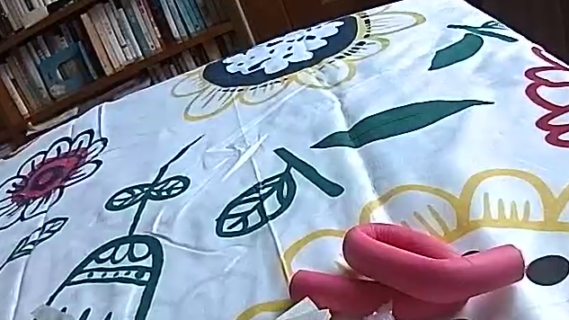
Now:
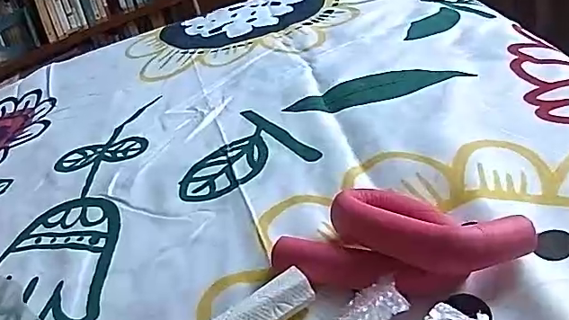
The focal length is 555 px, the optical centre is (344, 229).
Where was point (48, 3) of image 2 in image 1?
[102, 36]
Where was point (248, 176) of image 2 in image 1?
[277, 212]
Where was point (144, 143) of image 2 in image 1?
[186, 182]
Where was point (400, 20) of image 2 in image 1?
[426, 49]
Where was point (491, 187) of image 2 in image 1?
[495, 215]
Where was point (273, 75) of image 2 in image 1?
[305, 111]
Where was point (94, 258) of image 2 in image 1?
[140, 291]
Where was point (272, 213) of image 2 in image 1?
[296, 247]
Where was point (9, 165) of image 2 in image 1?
[64, 204]
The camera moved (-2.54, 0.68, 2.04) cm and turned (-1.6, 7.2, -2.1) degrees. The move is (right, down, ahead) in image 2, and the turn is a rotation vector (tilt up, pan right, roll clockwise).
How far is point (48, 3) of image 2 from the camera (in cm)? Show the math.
Match in image 1: (102, 36)
Lens distortion: too large to triangulate
Estimated depth ≈ 134.3 cm
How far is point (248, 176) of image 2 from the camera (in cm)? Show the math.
Match in image 1: (277, 212)
Lens distortion: small
With the camera's turn undone = (277, 212) rotated by (1.6, -7.2, 2.1) degrees = (206, 192)
Parallax in x = 206 - 248 = -42 px
Pixels from centre = 206 - 344 = -138 px
Depth = (focal length * move right - pixels from centre * move ahead) / parallax = (555 * (-2.54) - (-138) * 2.04) / (-42) = (-1409.7 - (-281.52)) / (-42) = -1128.18 / (-42) = 26.9 cm
